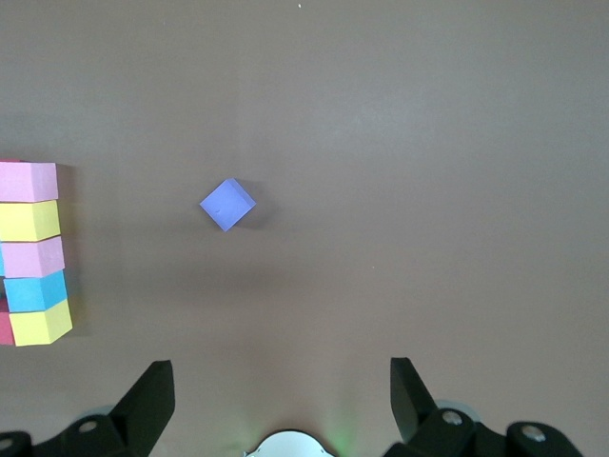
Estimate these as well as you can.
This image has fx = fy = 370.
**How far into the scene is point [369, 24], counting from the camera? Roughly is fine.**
Around 59 centimeters.

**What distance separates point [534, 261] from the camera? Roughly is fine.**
Around 66 centimeters.

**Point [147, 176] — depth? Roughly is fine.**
Around 64 centimeters.

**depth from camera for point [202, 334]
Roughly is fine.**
Around 69 centimeters.

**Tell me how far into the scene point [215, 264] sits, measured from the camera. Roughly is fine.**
Around 67 centimeters.

